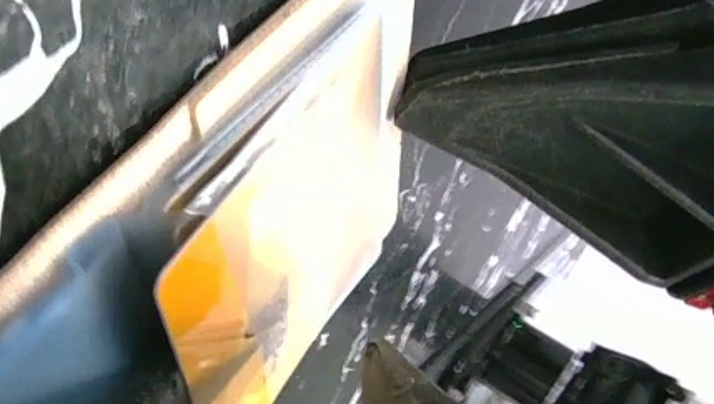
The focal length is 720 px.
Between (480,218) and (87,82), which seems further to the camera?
(480,218)

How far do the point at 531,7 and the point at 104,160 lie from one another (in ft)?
0.568

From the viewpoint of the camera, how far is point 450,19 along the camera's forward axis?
0.611ft

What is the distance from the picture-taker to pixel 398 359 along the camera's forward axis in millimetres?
123

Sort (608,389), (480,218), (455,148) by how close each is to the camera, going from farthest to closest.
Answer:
(608,389)
(480,218)
(455,148)

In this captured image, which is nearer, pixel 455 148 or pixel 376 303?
pixel 455 148

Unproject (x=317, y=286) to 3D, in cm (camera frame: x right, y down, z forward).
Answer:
(-1.0, 2.1, 17.4)

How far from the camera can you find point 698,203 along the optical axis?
16.7 centimetres

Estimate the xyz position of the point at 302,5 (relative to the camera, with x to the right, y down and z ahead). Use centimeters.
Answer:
(-0.9, -3.2, 12.2)

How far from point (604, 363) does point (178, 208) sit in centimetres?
50.2

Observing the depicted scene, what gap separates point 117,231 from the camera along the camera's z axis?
10.4 centimetres

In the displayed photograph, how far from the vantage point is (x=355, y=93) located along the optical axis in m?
0.148

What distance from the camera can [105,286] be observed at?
0.341ft

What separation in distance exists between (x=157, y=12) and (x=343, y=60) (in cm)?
4.6

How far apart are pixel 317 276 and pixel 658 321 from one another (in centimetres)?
73.4

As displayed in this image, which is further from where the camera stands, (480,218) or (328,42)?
(480,218)

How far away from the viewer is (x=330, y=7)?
12.9 centimetres

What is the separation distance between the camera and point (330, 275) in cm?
18.1

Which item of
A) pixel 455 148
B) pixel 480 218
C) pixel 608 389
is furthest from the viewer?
pixel 608 389

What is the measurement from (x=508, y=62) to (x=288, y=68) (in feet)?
0.187

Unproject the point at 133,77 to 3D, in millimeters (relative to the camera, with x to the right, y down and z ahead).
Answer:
(-31, -17, 99)

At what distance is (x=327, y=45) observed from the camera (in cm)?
13.1
